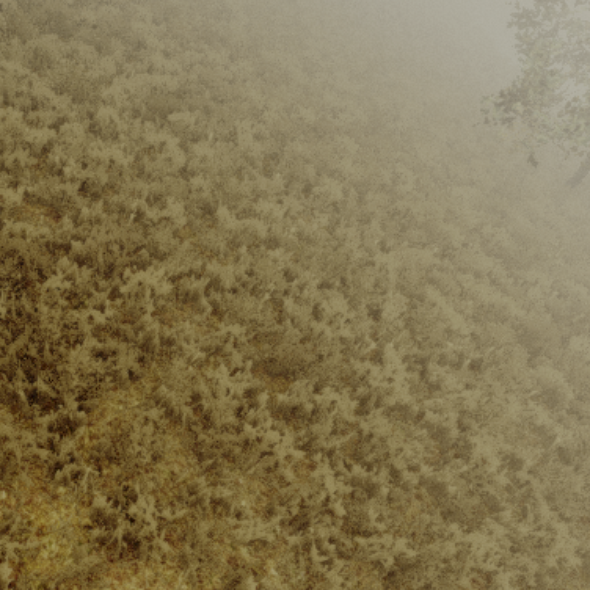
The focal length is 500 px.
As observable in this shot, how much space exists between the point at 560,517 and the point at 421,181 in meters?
7.74

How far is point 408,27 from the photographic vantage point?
28.0 m

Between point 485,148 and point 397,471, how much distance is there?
44.5 feet

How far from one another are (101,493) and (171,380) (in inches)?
50.2

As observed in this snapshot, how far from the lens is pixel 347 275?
7.85 m

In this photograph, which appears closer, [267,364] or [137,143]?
[267,364]

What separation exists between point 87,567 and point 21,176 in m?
5.12

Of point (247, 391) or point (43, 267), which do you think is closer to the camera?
point (43, 267)

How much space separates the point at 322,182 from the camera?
9.82m

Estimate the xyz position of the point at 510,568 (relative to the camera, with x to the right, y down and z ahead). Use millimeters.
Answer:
(2210, 2850, 5630)

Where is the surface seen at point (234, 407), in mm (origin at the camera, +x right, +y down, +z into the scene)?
(-675, 1194, 5387)

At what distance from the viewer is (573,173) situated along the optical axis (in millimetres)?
18839

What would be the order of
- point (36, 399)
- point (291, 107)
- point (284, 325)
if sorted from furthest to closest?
point (291, 107) > point (284, 325) > point (36, 399)

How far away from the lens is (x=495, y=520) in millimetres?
6133

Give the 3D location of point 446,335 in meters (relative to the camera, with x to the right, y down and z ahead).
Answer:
(2.28, 0.60, 8.08)

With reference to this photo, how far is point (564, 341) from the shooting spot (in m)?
10.5

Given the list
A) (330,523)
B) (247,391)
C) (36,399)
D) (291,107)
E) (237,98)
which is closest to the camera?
(36,399)

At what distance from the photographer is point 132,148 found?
793cm

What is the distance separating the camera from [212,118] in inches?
369

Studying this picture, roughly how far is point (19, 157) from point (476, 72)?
26969mm

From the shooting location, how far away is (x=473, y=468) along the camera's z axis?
6.64 meters

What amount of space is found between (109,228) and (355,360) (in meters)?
3.74

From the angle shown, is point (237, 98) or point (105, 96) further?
point (237, 98)
